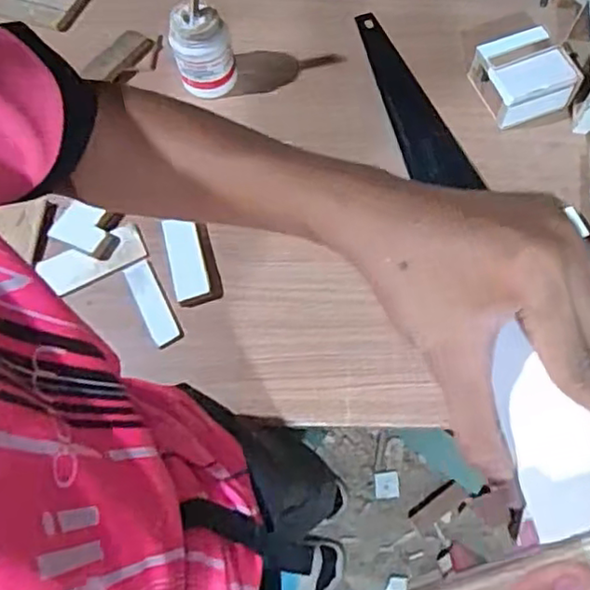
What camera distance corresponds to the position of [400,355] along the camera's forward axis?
2.455ft

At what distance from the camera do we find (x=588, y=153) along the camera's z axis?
0.819 meters

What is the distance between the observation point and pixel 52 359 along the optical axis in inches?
13.78

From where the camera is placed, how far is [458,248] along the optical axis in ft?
0.764

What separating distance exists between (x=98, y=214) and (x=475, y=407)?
673 millimetres

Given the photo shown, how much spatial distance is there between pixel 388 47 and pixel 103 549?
0.795 meters

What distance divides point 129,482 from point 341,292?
1.395ft

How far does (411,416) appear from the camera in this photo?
731 millimetres

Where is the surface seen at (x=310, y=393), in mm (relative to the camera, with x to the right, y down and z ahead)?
(25, 101, 757)

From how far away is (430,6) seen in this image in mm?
936

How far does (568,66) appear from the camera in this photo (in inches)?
30.74

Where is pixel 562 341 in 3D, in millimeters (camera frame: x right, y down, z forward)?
(98, 15, 224)

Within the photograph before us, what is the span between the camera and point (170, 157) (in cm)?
33.5

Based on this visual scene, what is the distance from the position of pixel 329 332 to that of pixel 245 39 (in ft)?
1.607

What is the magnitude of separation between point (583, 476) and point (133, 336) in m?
0.629

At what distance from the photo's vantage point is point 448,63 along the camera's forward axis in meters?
0.895

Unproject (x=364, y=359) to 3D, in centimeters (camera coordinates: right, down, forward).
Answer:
(8.8, 6.5, 75.6)

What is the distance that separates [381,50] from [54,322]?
747 mm
